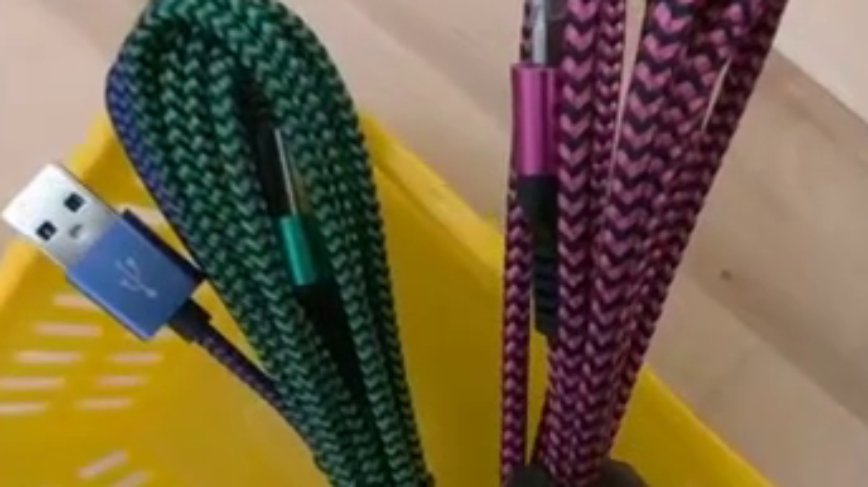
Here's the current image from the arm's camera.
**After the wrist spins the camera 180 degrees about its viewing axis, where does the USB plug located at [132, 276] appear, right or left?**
right

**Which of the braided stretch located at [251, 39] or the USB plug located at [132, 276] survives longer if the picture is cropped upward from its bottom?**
the braided stretch

